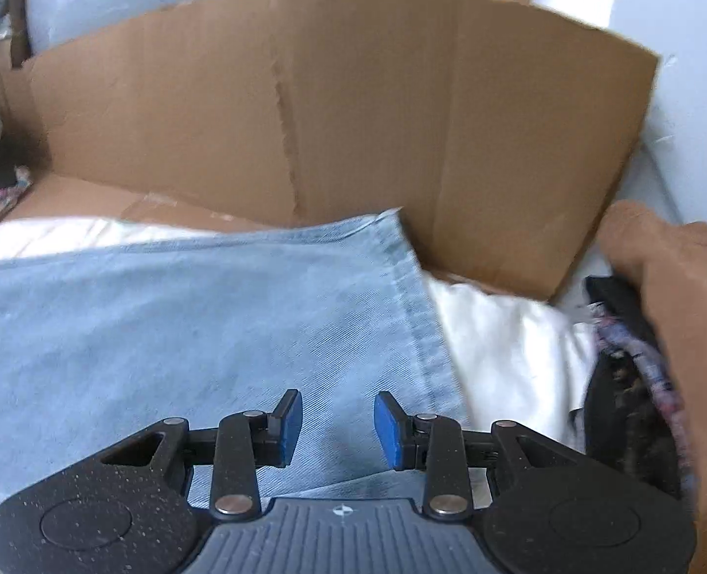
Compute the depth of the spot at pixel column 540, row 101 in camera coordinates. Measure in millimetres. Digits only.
176
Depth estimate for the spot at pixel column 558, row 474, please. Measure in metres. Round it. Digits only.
0.06
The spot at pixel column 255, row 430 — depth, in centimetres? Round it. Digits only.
9
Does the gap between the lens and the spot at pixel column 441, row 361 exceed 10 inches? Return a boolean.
False
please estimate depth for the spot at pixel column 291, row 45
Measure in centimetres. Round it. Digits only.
21
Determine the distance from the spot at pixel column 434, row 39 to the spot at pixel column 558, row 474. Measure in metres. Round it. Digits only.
0.22
